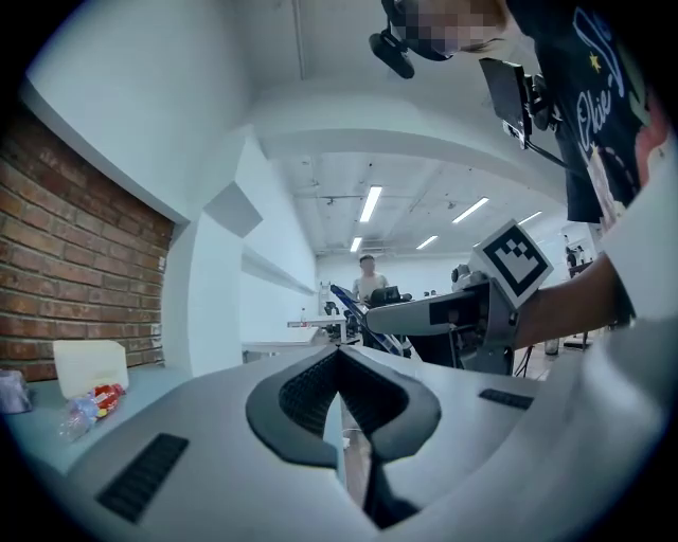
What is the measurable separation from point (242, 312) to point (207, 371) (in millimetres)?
756

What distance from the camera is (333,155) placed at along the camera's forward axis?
2281mm

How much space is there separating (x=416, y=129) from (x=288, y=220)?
2174 millimetres

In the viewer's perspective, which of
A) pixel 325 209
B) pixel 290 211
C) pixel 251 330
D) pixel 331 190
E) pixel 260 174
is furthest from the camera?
pixel 325 209

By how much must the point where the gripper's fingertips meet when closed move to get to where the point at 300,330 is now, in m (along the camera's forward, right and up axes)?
(1.431, -0.400, -0.611)

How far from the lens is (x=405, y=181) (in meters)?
2.937

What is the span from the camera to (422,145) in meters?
0.977

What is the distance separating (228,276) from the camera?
80.7 cm

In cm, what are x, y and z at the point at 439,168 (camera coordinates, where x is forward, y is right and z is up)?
(253.9, 196.0, 190.4)

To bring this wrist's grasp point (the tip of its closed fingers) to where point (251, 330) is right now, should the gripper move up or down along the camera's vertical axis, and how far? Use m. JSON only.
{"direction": "down", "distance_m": 0.563}

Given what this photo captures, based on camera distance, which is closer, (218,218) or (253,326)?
(218,218)

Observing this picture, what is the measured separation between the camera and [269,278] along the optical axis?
1.966 metres

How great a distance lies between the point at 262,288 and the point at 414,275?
485.0 cm

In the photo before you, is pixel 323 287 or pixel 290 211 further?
pixel 323 287

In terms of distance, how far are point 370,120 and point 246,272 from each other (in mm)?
1662

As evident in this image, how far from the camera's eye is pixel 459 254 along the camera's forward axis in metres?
5.164

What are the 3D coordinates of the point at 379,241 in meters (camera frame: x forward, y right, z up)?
(5.359, 1.412, 0.833)

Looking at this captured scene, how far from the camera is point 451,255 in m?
5.273

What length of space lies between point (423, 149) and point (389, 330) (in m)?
1.450

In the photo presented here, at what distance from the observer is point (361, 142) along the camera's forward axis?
1.002 metres

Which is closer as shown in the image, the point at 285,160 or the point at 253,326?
the point at 253,326

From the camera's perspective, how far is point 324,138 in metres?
0.963

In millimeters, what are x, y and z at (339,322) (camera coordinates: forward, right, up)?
(2629, 14, -962)

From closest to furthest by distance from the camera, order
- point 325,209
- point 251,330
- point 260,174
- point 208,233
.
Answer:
point 208,233 → point 260,174 → point 251,330 → point 325,209

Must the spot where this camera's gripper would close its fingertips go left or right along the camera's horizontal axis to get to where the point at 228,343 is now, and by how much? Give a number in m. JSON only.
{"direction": "left", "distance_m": 0.609}

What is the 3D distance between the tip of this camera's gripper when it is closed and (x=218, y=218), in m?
0.946

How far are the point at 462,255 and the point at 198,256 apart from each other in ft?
22.892
